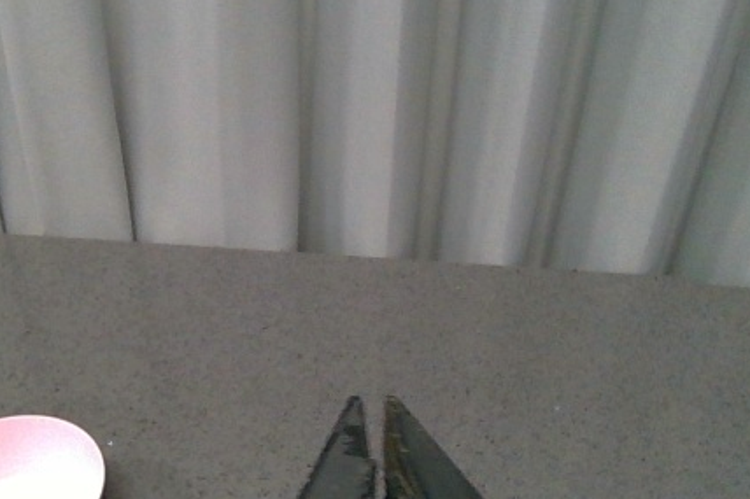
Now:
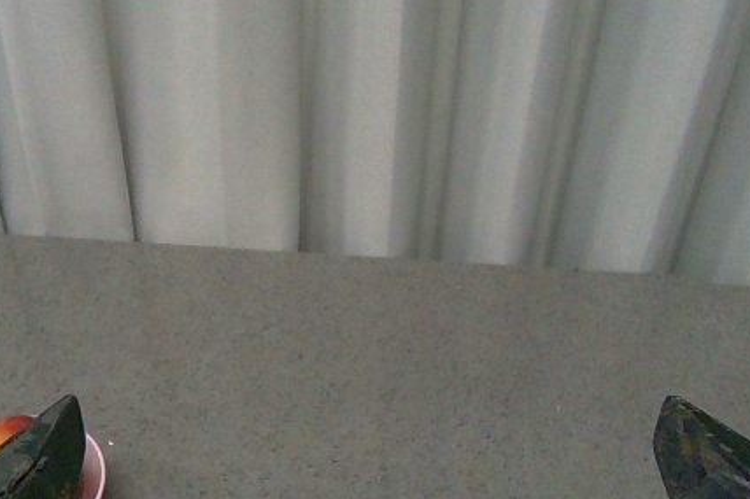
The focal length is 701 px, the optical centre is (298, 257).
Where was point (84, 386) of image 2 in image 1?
[83, 385]
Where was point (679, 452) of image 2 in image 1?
on the gripper
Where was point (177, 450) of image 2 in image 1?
[176, 450]
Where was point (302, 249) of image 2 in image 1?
[301, 249]
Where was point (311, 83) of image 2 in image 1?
[310, 83]
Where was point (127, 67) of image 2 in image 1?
[126, 67]
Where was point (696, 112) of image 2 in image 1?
[694, 114]
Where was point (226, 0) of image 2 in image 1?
[226, 1]
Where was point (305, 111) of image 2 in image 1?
[304, 111]
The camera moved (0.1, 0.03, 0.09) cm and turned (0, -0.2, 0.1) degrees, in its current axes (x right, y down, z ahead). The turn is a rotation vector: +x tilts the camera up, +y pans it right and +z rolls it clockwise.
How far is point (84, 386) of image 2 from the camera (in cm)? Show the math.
In image 1: (83, 385)
Lens distortion: small
With the camera's turn undone = (83, 385) rotated by (0, 0.2, -0.1) degrees = (86, 385)
Parallax in x = 86 − 84 = 2 px, too small to triangulate
Depth by eye ≈ 55.1 cm
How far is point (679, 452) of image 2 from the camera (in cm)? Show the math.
In image 1: it moves with the camera, so can't triangulate
Depth by eye ≈ 9.5 cm
